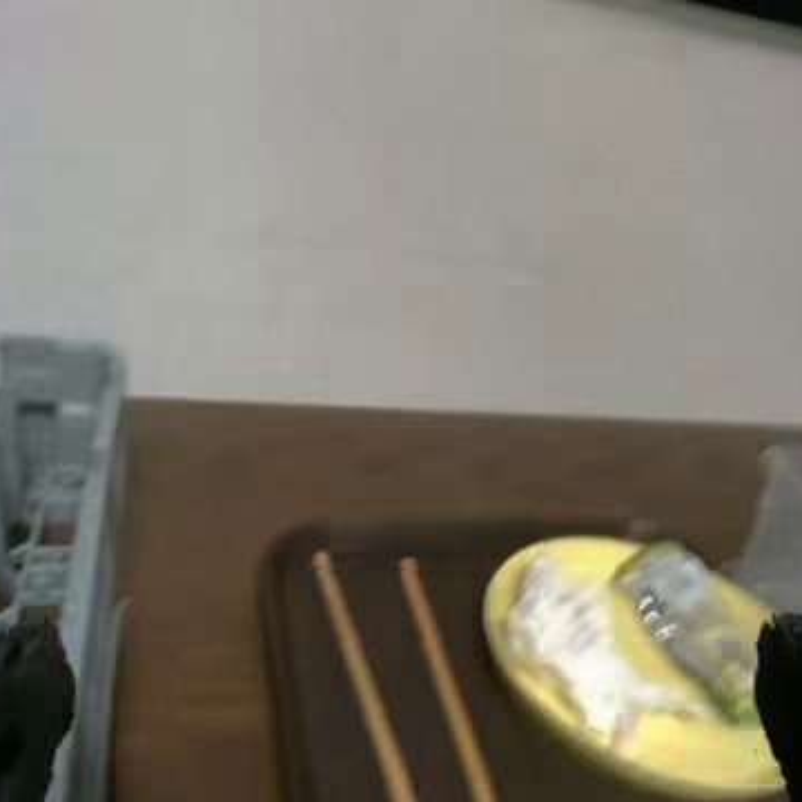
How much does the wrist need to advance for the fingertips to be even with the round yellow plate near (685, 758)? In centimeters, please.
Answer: 16.4 centimeters
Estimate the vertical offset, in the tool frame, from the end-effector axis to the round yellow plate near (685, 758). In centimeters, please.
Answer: down 23.2 centimeters
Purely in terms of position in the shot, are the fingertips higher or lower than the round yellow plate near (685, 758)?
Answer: higher
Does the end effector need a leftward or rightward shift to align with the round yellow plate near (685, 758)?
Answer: right
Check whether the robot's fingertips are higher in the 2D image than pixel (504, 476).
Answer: no
